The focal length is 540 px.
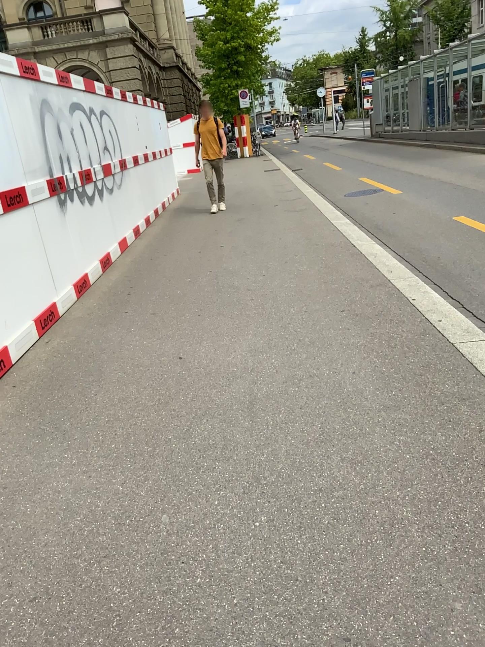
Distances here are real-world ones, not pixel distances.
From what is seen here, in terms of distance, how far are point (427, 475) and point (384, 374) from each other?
92 cm

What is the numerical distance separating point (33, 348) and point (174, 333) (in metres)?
1.07

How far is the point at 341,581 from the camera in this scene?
1.70 m

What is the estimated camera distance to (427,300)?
4.12 meters

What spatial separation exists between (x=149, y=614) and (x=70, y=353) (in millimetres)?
2444

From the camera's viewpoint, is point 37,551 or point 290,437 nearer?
point 37,551

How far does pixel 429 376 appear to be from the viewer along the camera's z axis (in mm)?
2934

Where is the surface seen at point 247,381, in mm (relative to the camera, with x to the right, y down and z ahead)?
(24, 347, 3109)

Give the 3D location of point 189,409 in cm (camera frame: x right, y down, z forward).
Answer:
(-29, 47, 286)

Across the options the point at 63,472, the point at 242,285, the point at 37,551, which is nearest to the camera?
the point at 37,551

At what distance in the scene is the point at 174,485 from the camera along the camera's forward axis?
2.26 m

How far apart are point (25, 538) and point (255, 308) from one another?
2.61m

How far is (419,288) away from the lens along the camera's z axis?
4.40 metres

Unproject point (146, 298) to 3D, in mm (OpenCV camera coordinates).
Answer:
(-876, -211, 4855)

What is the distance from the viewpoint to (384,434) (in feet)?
8.04

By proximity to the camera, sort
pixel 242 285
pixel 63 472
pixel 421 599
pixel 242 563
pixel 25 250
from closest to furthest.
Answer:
1. pixel 421 599
2. pixel 242 563
3. pixel 63 472
4. pixel 25 250
5. pixel 242 285

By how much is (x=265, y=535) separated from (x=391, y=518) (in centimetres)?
46

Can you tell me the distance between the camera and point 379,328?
366 centimetres

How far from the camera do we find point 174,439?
260cm

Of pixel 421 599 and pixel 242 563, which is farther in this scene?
pixel 242 563

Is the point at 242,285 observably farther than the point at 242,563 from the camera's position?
Yes

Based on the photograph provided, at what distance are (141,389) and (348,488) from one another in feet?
4.79

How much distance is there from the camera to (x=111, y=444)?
8.56 ft
